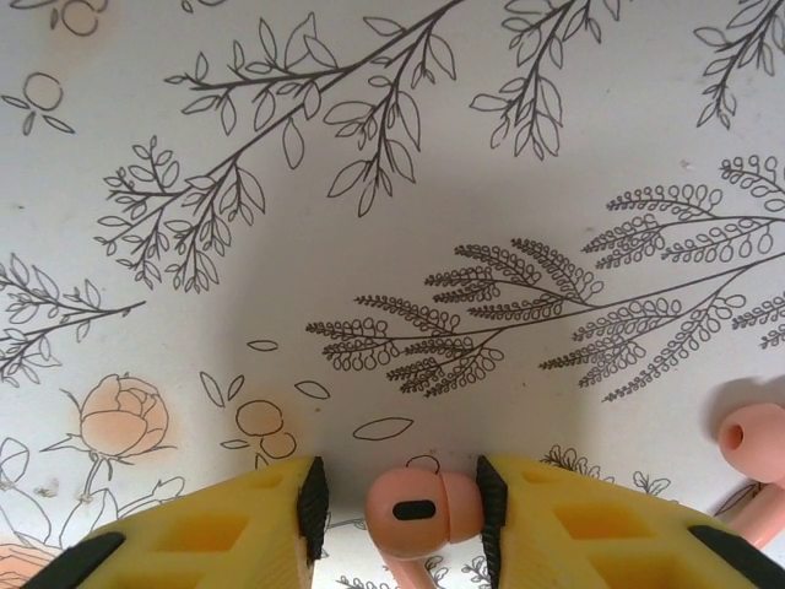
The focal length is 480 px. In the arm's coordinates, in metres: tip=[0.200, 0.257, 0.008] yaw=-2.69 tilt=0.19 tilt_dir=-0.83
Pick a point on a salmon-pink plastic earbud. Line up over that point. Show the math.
Salmon-pink plastic earbud: pixel (418, 509)
Spot straight below the gripper: (402, 476)
Gap right in the picture ≈ 0.003 m
Gap up in the picture ≈ 0.000 m
Picture right, in the arm's axes = (cos(yaw), sin(yaw)) = (cos(-2.69), sin(-2.69)) = (-0.900, -0.436)
Picture up, in the arm's axes = (-sin(yaw), cos(yaw)) = (0.436, -0.900)
Move = gap right · picture right + gap up · picture up = 0.003 · (-0.900, -0.436) + 0.000 · (0.436, -0.900) = (-0.003, -0.001) m
New position = tip + move = (0.200, 0.257) + (-0.003, -0.001) = (0.197, 0.256) m
Distance to move = √((-0.003)² + (-0.001)²) = 0.003 m
Already lined up (within 0.02 m)? 0.003 < 0.02, so yes
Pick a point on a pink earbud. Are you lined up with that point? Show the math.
Pink earbud: pixel (753, 430)
Spot straight below the gripper: (402, 476)
Gap right in the picture ≈ 0.060 m
Gap up in the picture ≈ 0.014 m
Picture right, in the arm's axes = (cos(yaw), sin(yaw)) = (cos(-2.69), sin(-2.69)) = (-0.900, -0.436)
Picture up, in the arm's axes = (-sin(yaw), cos(yaw)) = (0.436, -0.900)
Move = gap right · picture right + gap up · picture up = 0.060 · (-0.900, -0.436) + 0.014 · (0.436, -0.900) = (-0.048, -0.039) m
New position = tip + move = (0.200, 0.257) + (-0.048, -0.039) = (0.152, 0.218) m
Distance to move = √((-0.048)² + (-0.039)²) = 0.062 m
Lined up (within 0.02 m)? 0.062 ≥ 0.02, so no
